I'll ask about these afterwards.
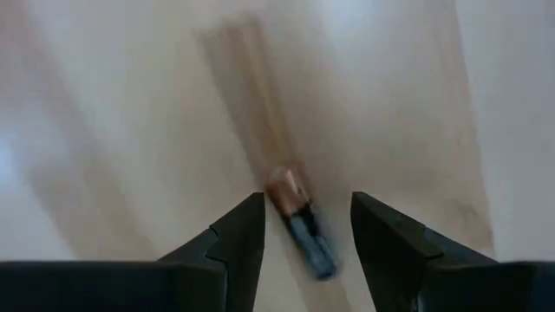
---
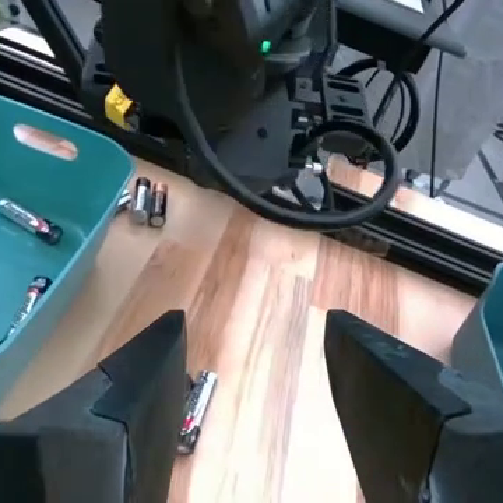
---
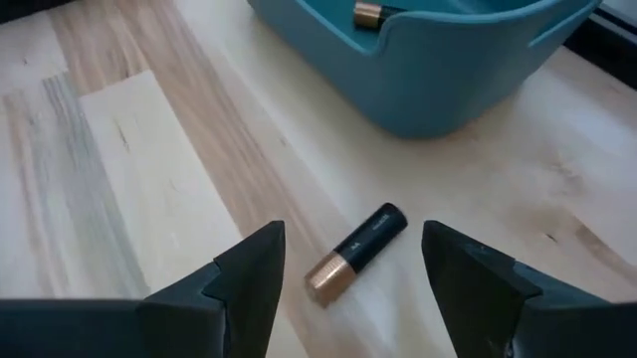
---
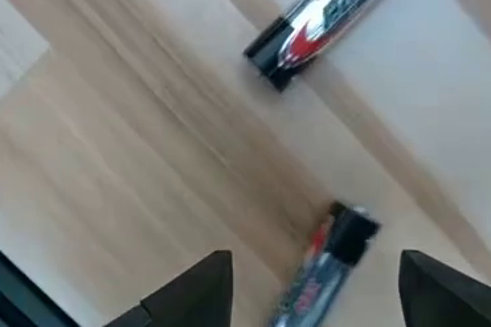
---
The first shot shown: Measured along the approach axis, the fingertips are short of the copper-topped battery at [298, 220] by 0.7 cm.
